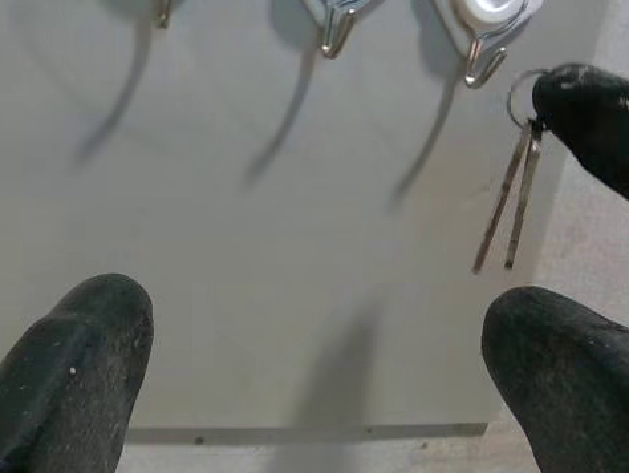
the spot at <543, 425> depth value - 8.4 centimetres
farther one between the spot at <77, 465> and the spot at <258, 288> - the spot at <258, 288>
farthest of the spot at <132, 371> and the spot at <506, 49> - the spot at <506, 49>
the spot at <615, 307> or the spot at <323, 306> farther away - the spot at <615, 307>
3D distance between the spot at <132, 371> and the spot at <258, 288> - 14.7 centimetres
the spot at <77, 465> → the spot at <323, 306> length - 18.5 centimetres
